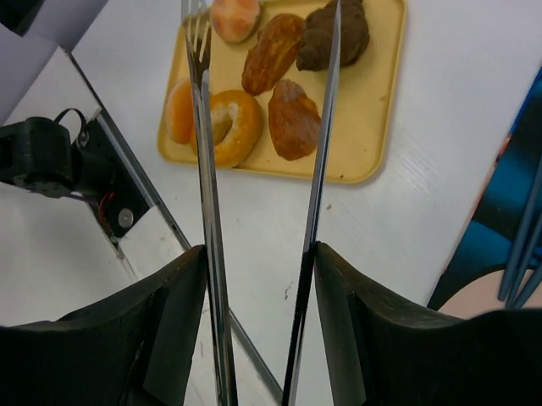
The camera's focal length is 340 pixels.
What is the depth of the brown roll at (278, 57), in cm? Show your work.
True size ≈ 4.7 cm
Edges: (256, 43), (291, 65)
Size in pixels = √((291 - 256)² + (65 - 43)²) = 41 px
Depth = focal length × true size / size in pixels = 340 × 4.7 / 41 = 39.0 cm
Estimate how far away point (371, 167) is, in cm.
35.0
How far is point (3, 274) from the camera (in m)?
0.61
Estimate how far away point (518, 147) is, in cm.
29.3
